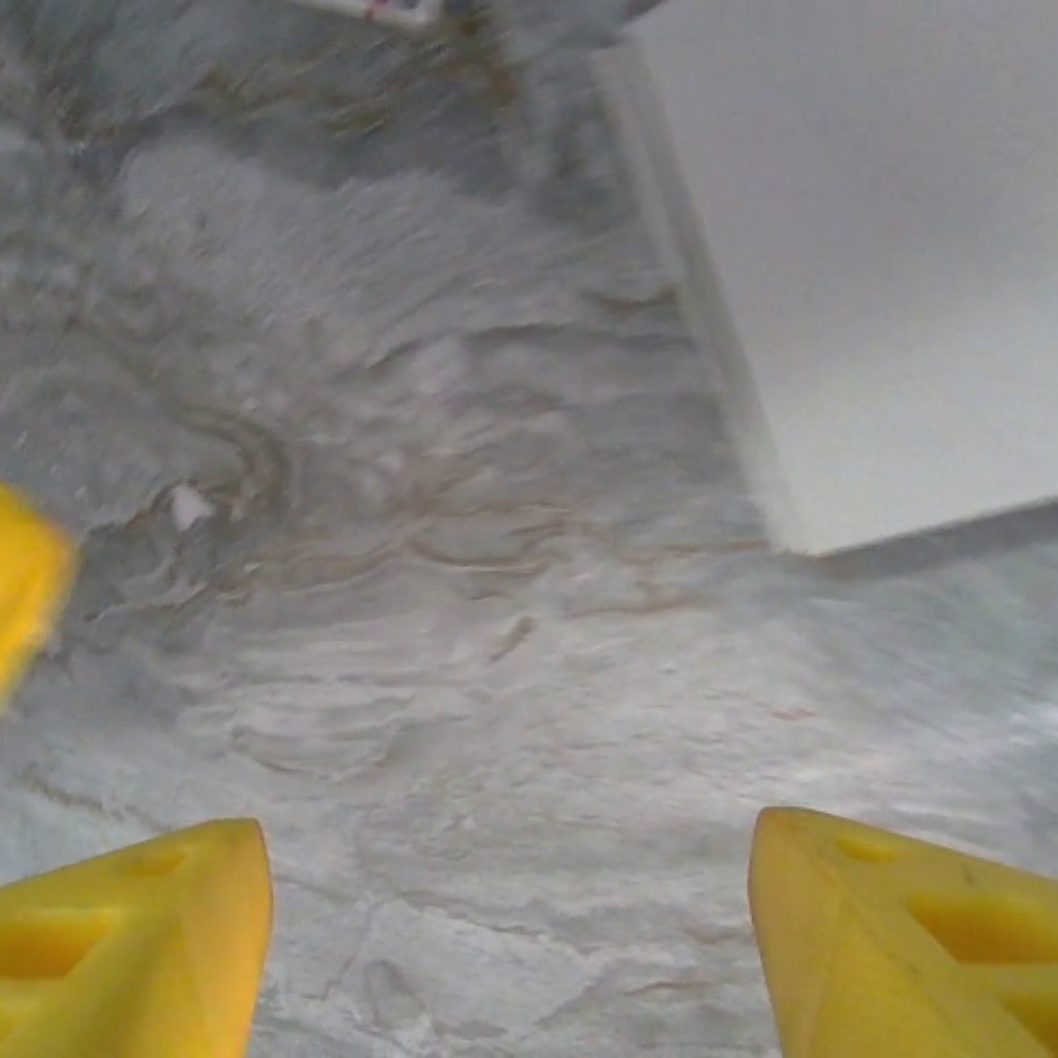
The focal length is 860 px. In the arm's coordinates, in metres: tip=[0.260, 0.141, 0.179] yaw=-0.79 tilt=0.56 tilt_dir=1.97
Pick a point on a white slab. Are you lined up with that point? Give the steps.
White slab: at (918, 243)
Going straight down, the gripper lands at: (801, 544)
Offset right in the image ≈ 0.019 m
Offset up in the image ≈ 0.072 m
Image right, in the arm's axes = (cos(yaw), sin(yaw)) = (cos(-0.79), sin(-0.79)) = (0.704, -0.710)
Image up, in the arm's axes = (-sin(yaw), cos(yaw)) = (0.710, 0.704)
Move = offset right * image right + offset up * image up = 0.019 * (0.704, -0.710) + 0.072 * (0.710, 0.704) = (0.064, 0.037) m
New position = tip + move = (0.260, 0.141) + (0.064, 0.037) = (0.324, 0.178) m
Length of the move = sqrt(0.064^2 + 0.037^2) = 0.074 m
Lined up (within 0.02 m)? 0.074 >= 0.02, so no
